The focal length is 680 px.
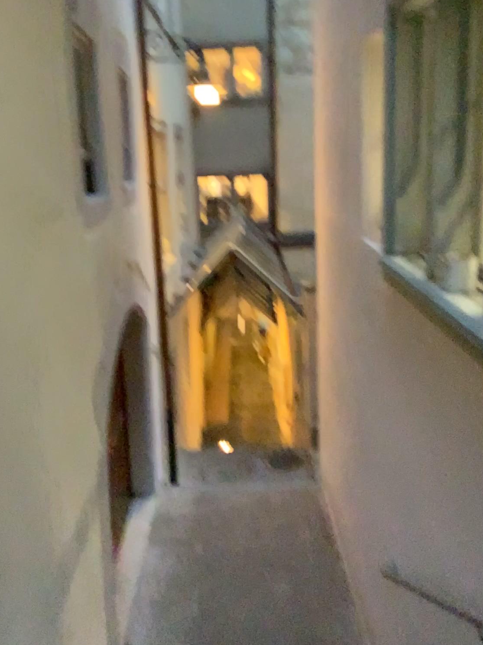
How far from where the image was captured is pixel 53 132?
10.6 ft

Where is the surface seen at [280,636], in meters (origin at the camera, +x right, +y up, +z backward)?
(0.27, -2.17, -4.87)

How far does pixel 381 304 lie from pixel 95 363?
1.80m

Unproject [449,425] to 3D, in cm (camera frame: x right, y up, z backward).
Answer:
(77, -38, -257)

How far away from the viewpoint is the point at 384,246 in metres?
3.61

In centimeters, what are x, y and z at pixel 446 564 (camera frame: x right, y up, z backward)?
(79, -93, -269)

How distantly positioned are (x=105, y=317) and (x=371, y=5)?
100 inches

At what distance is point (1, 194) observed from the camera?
7.90ft

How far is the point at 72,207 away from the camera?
3.66 metres

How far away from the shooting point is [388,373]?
11.7ft

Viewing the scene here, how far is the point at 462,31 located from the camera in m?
2.54

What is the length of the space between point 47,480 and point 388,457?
174cm

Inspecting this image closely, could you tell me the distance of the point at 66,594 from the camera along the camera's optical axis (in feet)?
11.1

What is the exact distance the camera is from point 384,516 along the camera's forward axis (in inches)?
148

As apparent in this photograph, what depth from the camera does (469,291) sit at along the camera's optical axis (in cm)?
236

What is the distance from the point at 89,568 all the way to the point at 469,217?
9.45 feet

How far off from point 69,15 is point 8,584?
2983mm

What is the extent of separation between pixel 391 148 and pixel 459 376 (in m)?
1.55
